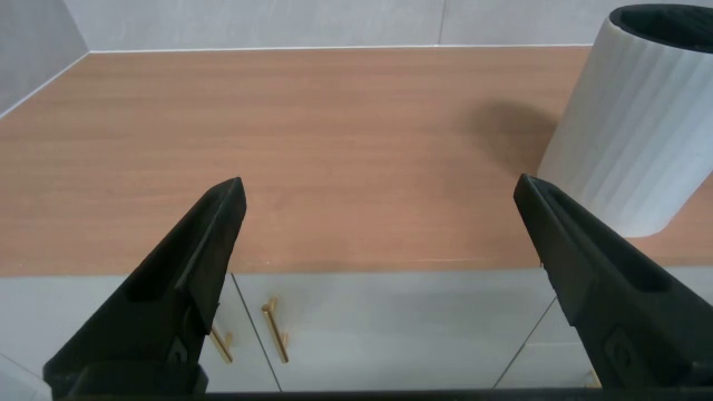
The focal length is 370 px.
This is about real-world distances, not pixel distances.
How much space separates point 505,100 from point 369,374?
0.576m

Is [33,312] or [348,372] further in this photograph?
[348,372]

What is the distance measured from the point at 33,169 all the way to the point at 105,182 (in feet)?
0.393

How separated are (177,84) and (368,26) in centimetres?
42.3

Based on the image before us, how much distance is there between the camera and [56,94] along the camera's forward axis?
0.675 meters

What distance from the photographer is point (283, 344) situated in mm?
538

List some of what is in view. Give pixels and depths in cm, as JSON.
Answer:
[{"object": "holder", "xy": [630, 123], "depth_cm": 34.5}]

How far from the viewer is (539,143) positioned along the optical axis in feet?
1.880

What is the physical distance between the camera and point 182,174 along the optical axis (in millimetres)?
508

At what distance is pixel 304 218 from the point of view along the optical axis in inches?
17.65

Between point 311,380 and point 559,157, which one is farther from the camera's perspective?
point 311,380

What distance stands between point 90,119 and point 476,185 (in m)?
0.638

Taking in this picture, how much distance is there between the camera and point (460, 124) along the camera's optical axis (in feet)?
2.011

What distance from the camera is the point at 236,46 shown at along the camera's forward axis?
828mm

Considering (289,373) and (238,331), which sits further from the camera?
(289,373)

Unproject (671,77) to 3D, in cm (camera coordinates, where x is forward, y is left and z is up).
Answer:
(30.8, -27.3, 11.1)

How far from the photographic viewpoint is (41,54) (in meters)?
0.702

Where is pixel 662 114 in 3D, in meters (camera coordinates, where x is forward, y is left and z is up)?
(0.325, -0.280, 0.084)
